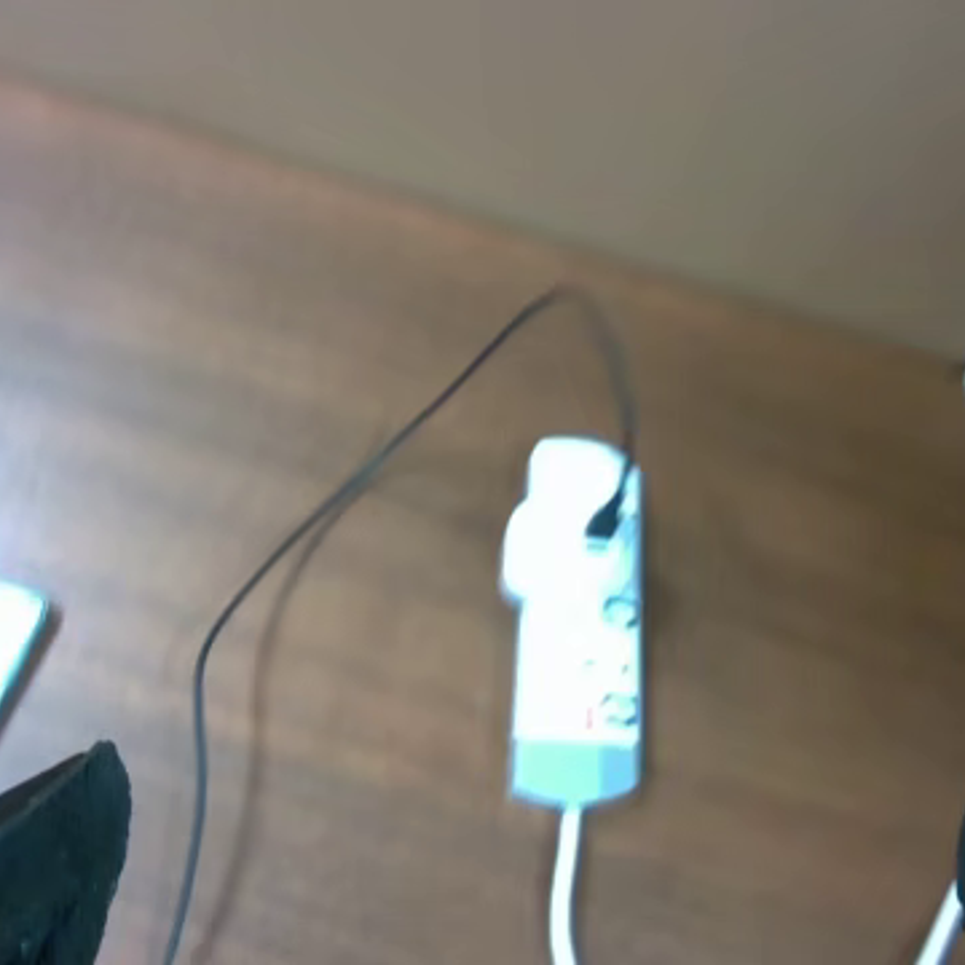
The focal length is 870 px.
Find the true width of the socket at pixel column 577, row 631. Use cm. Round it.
7 cm

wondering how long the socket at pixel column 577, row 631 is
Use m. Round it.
0.21 m

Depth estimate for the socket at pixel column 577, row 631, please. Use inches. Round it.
18 in

